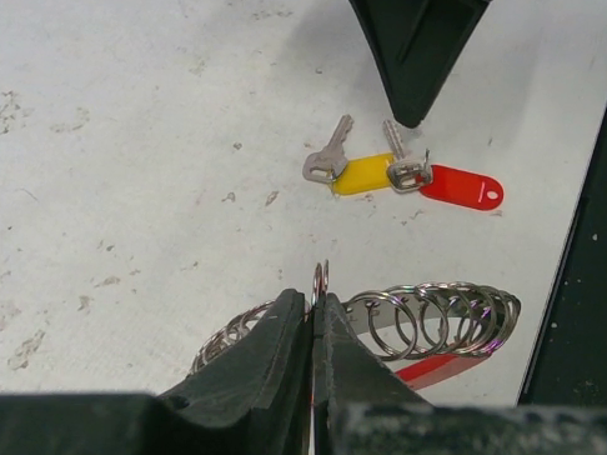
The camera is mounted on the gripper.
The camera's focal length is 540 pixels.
(1) For the shortest reach from an image edge to the red-tagged key at x=463, y=189, should the arm enter from the left or right edge?
Solution: right
(2) If the camera were pointing due north, would the bare silver key at x=327, y=161 be east or west of the red-tagged key at x=463, y=189?
Solution: west
